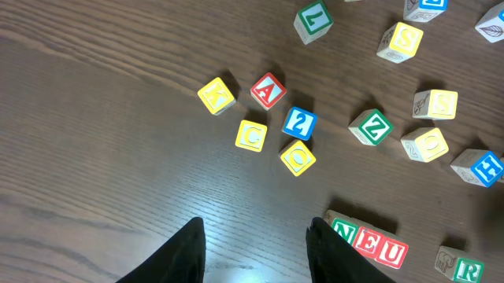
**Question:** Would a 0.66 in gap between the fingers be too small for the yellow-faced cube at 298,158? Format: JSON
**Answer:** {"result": true}

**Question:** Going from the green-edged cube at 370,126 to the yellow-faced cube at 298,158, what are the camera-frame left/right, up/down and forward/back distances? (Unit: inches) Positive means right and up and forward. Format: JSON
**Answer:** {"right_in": -3.1, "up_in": -1.4, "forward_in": 0.1}

